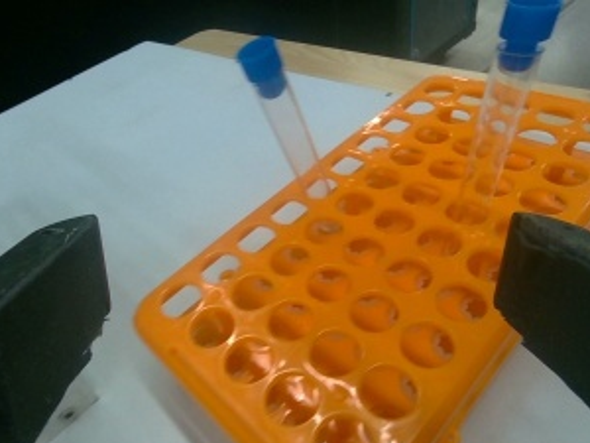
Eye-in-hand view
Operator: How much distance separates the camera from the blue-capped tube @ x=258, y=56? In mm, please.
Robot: 160
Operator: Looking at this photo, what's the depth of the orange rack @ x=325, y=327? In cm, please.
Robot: 16.0
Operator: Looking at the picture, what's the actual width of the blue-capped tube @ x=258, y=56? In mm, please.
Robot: 13
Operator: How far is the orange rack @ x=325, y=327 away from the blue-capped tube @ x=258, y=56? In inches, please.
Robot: 4.1
